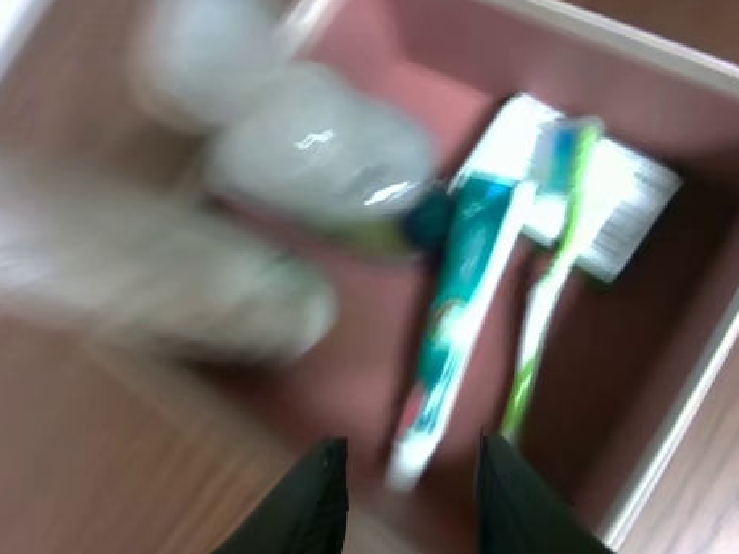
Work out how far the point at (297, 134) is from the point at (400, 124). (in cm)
They're about 4.2 cm apart.
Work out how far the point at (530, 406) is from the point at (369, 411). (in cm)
They're about 7.8 cm apart.
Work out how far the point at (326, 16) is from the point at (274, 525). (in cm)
They're about 20.7 cm apart.
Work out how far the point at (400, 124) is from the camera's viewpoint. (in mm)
It's 177 mm away.
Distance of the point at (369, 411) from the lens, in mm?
The point at (369, 411) sits about 261 mm away.
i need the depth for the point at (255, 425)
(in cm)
I'd say 19.7 cm.
